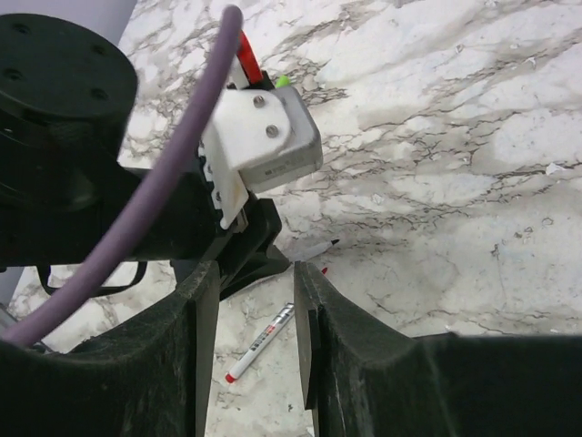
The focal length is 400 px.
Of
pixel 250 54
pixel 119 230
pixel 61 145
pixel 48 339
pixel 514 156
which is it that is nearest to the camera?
pixel 119 230

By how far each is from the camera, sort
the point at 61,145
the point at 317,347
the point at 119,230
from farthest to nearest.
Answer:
1. the point at 61,145
2. the point at 119,230
3. the point at 317,347

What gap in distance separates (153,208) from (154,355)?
56 mm

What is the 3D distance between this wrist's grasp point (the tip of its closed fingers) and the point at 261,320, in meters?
0.221

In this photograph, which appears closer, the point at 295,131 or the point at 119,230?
the point at 119,230

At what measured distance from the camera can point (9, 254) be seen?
7.13 inches

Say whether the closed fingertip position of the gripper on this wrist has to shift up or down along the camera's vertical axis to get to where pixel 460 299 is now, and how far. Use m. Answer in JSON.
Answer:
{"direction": "down", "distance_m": 0.036}

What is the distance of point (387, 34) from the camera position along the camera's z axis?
0.383 meters

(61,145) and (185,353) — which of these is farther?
(61,145)

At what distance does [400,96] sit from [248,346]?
260 mm

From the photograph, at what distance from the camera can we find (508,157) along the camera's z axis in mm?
285

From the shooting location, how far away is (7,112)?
0.127 meters

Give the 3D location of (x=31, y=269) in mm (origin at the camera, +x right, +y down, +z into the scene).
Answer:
(-438, 85, 642)

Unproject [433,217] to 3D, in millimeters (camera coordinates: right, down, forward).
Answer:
(107, -1, 301)

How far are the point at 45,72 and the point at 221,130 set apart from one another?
0.071 m

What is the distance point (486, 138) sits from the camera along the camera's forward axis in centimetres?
29.8

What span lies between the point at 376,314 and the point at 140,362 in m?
0.260

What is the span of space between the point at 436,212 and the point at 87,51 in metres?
0.249

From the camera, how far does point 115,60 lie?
15.6cm

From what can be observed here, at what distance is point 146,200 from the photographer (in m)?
0.112

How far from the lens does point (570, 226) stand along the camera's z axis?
0.825 feet

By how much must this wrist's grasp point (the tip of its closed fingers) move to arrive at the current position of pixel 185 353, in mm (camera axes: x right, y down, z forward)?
(-11, 11, -60)

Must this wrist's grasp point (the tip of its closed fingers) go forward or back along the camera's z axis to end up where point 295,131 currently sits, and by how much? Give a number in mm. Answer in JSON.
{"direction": "forward", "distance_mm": 32}

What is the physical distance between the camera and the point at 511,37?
1.026ft

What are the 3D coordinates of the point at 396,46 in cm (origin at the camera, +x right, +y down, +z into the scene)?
(9.8, -16.0, 37.2)

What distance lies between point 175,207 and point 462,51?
10.67 inches

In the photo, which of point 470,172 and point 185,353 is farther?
point 470,172
